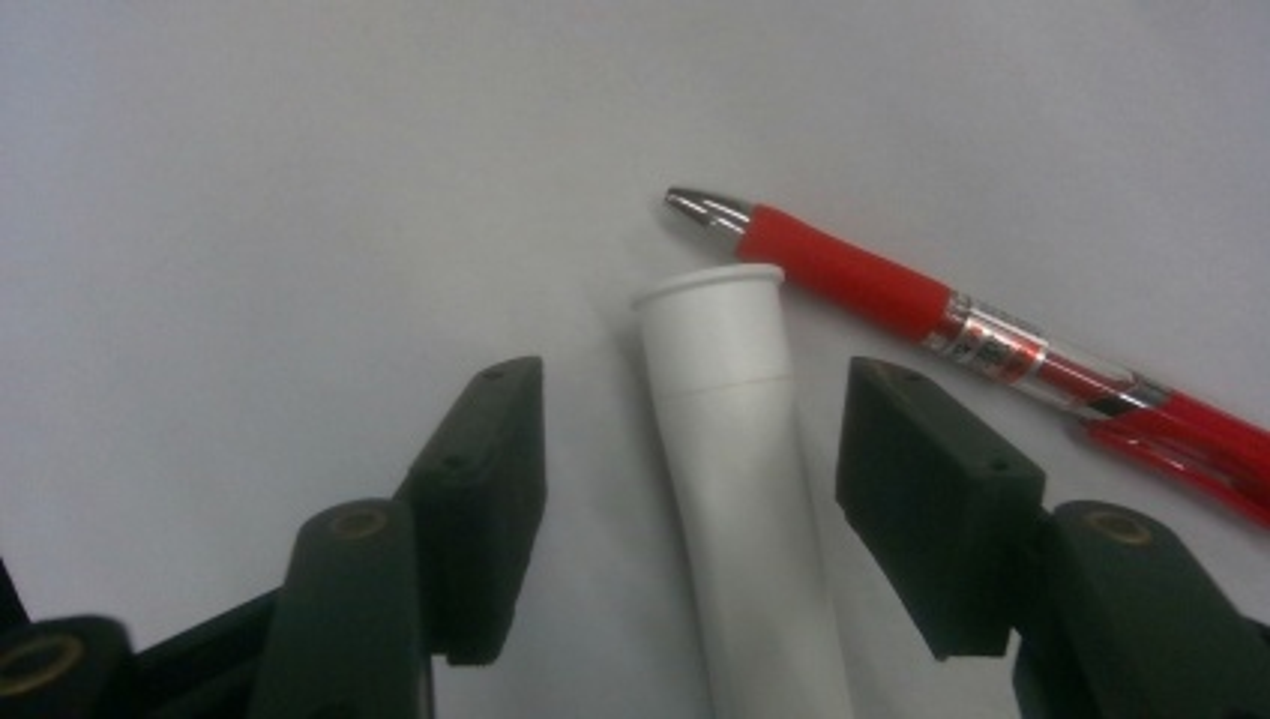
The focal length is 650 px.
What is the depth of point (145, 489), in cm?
12.4
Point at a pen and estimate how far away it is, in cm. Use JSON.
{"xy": [1145, 420], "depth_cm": 12.0}
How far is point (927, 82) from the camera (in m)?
0.137
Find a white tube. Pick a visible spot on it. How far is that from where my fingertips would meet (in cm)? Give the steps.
Where the fingertips would meet: pixel (685, 397), depth ≈ 11.2 cm
White tube: pixel (717, 346), depth ≈ 10.4 cm
Forward = object depth − fingertip depth = 10.4 − 11.2 = -0.8 cm
Right of the fingertips ≈ 0.4 cm
Down from the fingertips ≈ -0.9 cm
Straight-line distance = √(forward² + right² + down²) = √((-0.8)² + 0.4² + (-0.9)²) = 1.3 cm
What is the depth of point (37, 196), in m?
0.130
